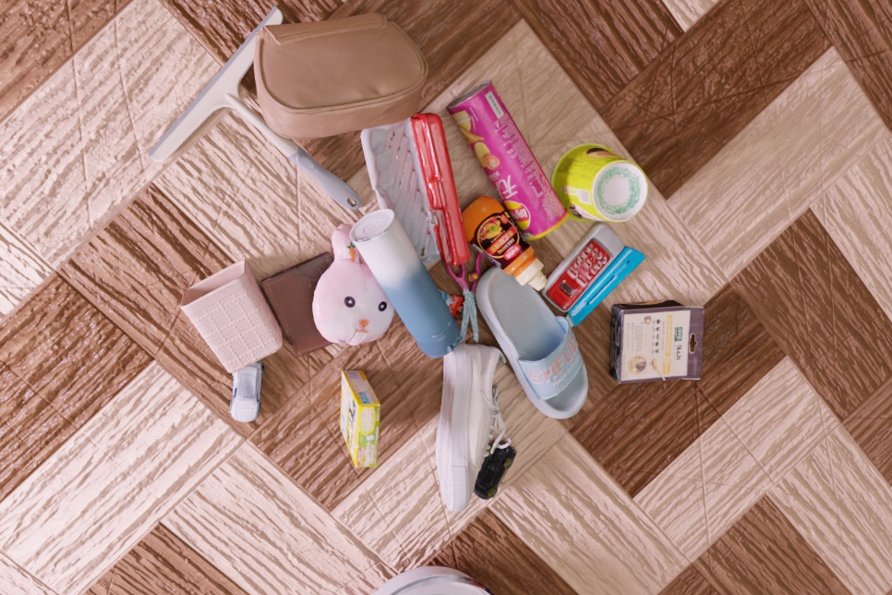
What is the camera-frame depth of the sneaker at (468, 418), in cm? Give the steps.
Opposite edges: (468, 343), (482, 499)
Real size across the view ≈ 22.2 cm
Size in the image = √((482 - 468)² + (499 - 343)²) = 157 px
Focal length ≈ 850 px
Distance = focal length · real size / size in the image = 850 · 22.2 / 157 = 120.2 cm
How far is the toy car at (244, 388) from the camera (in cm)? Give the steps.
Opposite edges: (250, 364), (245, 423)
Real size across the view ≈ 8.0 cm
Size in the image = √((250 - 245)² + (423 - 364)²) = 59 px
Distance = focal length · real size / size in the image = 850 · 8.0 / 59 = 115.3 cm
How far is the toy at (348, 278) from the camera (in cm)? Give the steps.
Opposite edges: (332, 232), (384, 333)
Real size across the view ≈ 15.0 cm
Size in the image = √((384 - 332)² + (333 - 232)²) = 114 px
Distance = focal length · real size / size in the image = 850 · 15.0 / 114 = 111.8 cm
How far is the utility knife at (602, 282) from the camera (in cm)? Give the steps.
Opposite edges: (570, 319), (639, 250)
Real size across the view ≈ 14.2 cm
Size in the image = √((639 - 570)² + (319 - 250)²) = 98 px
Distance = focal length · real size / size in the image = 850 · 14.2 / 98 = 123.2 cm
